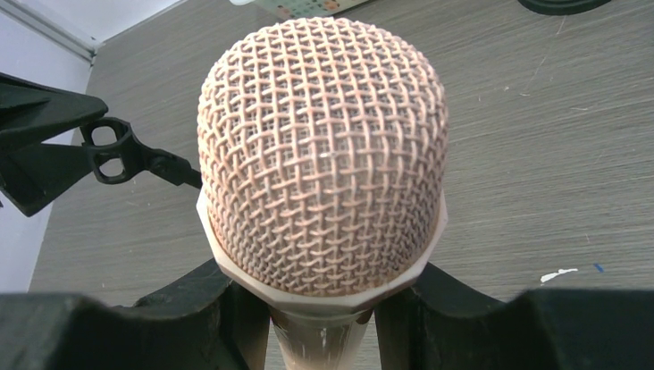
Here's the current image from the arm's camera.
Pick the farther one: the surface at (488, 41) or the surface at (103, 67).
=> The surface at (103, 67) is the more distant one.
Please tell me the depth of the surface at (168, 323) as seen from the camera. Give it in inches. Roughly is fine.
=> Somewhere near 2 inches.
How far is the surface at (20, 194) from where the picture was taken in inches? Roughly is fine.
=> I'd estimate 12 inches.
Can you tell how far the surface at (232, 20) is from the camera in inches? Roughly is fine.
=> Looks like 25 inches.
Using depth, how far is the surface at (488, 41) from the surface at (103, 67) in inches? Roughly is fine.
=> Just about 31 inches.
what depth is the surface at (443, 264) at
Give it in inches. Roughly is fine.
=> It's 14 inches away.
